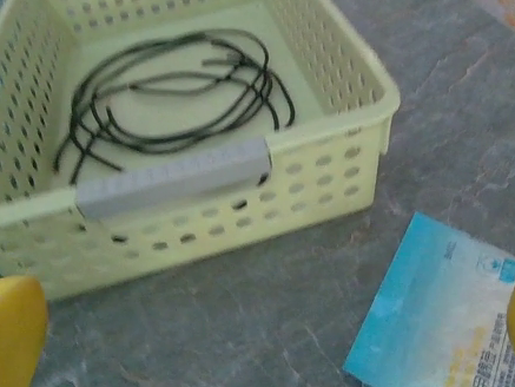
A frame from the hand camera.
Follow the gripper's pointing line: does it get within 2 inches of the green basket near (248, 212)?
no
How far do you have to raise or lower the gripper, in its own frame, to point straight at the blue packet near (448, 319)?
down 3.7 inches
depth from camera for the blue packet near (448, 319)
8.0 inches
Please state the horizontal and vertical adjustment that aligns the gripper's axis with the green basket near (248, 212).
left 0.6 inches, down 2.6 inches
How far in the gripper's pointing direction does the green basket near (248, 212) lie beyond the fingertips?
4.7 inches
